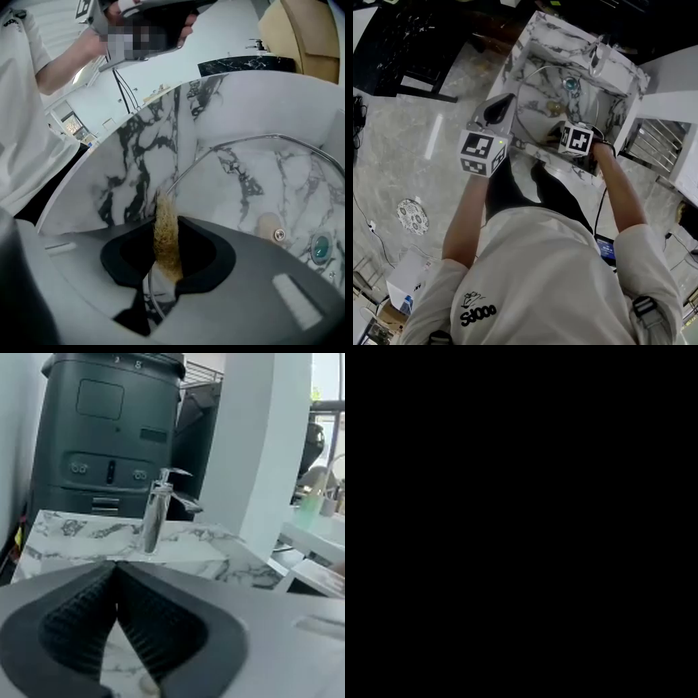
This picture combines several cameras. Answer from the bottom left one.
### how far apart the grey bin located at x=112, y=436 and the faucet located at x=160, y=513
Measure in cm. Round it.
Estimated: 41 centimetres.

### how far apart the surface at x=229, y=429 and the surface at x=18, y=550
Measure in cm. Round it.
Estimated: 96 centimetres.

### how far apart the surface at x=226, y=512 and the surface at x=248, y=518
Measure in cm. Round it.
Estimated: 8 centimetres.

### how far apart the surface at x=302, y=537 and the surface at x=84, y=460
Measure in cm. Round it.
Estimated: 82 centimetres.

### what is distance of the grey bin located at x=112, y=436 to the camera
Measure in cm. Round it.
Depth: 63 centimetres.

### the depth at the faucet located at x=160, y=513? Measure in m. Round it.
Its depth is about 0.39 metres.

